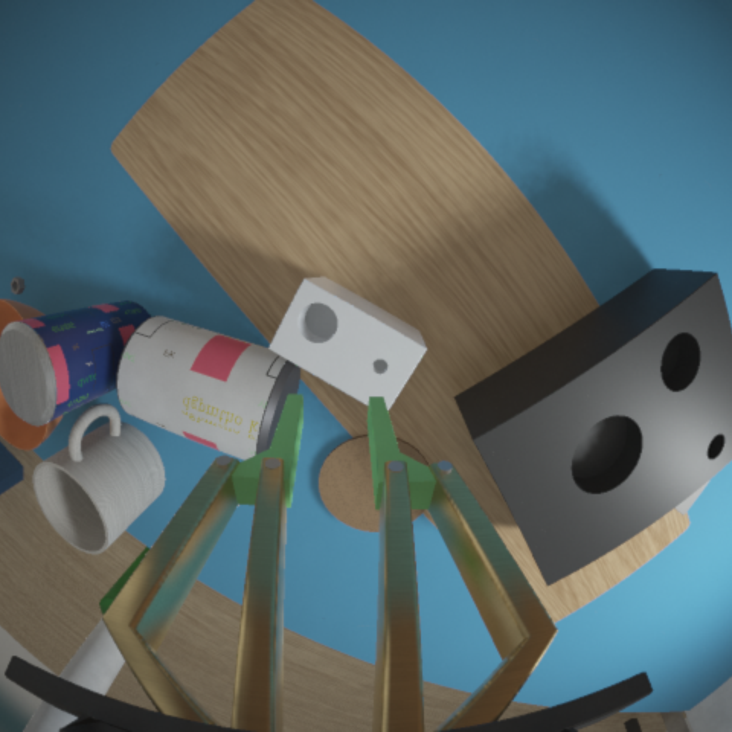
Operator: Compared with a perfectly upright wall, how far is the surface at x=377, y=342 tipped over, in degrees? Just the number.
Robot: 90
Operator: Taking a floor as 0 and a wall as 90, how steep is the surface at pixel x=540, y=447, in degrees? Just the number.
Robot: 0
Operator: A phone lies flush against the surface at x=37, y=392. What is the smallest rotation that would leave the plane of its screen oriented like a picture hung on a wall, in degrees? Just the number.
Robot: 90
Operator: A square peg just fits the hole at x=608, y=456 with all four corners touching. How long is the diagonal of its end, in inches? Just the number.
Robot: 2
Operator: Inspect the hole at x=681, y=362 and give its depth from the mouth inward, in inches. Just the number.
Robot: 1
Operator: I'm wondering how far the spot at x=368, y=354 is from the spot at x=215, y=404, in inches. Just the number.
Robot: 4
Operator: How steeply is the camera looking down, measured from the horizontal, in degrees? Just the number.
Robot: 75
